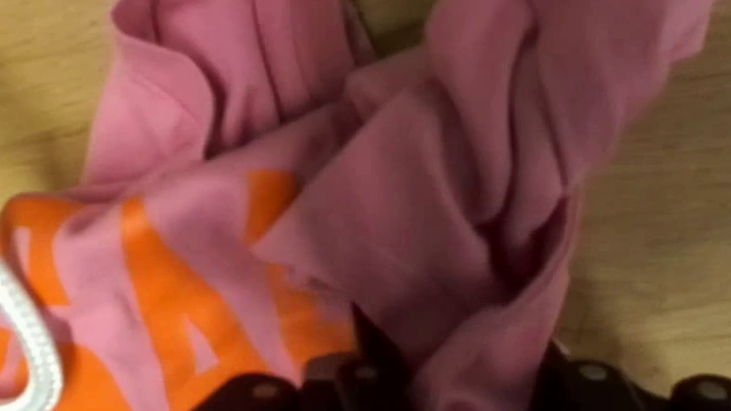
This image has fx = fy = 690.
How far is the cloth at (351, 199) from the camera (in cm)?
14.7
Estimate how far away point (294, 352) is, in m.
0.154
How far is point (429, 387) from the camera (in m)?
0.128
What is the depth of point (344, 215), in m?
0.139
